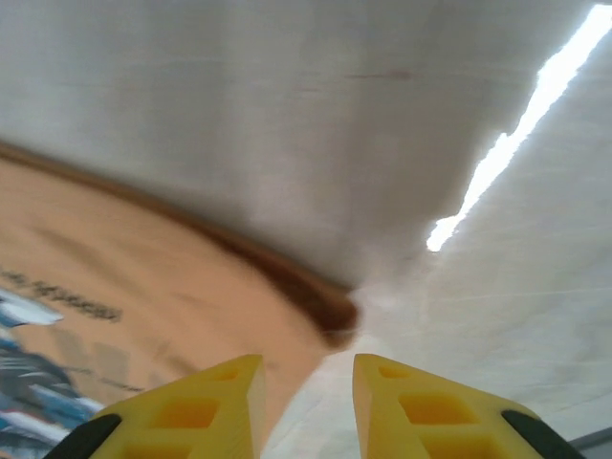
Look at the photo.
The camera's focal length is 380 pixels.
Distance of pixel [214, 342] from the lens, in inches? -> 6 in
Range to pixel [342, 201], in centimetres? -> 9 cm
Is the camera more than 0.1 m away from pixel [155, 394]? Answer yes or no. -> no
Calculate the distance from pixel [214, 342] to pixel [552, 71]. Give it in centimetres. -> 15 cm
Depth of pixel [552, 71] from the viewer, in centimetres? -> 6 cm
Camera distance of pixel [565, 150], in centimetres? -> 7 cm
